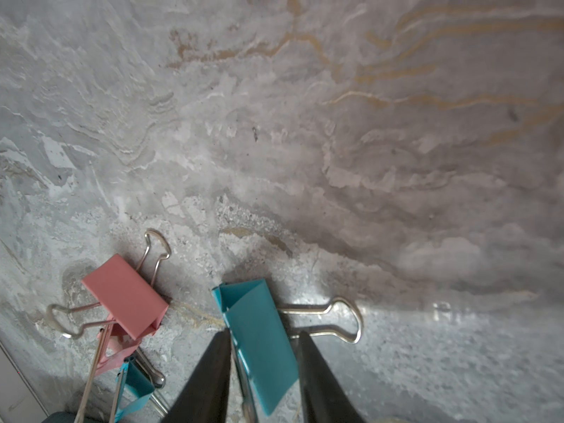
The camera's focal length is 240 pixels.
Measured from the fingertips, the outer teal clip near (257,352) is 13 millimetres away.
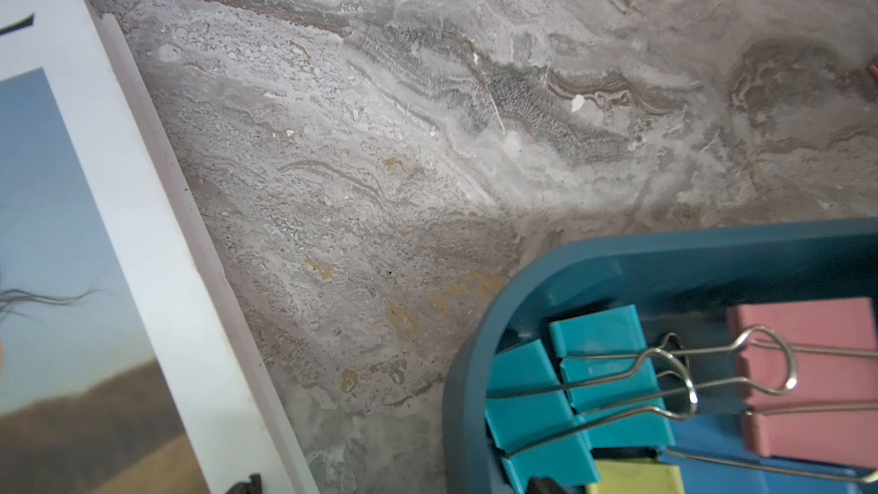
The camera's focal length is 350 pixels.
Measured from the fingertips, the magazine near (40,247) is 119 millimetres away.
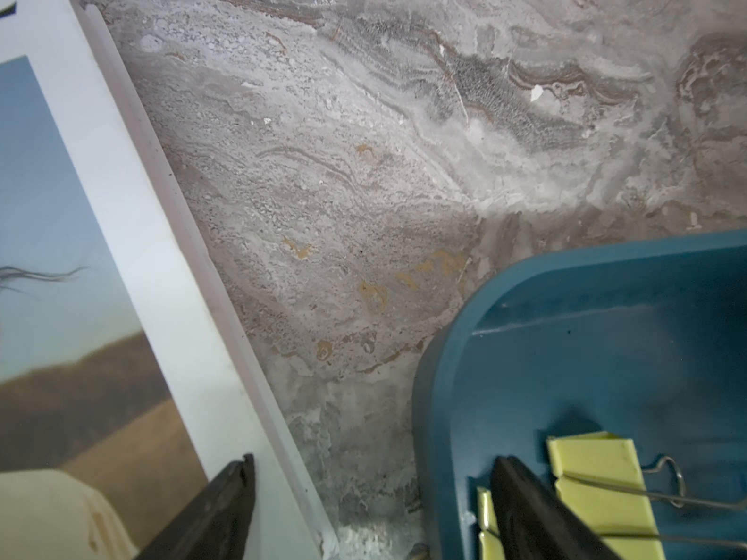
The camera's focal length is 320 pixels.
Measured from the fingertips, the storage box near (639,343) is 154 millimetres away.
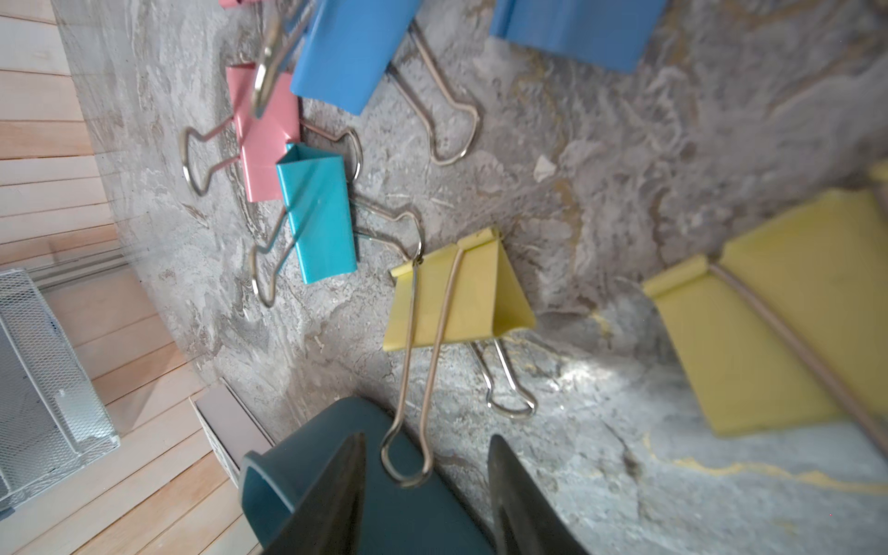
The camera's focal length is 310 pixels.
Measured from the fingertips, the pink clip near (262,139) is 132 millimetres away.
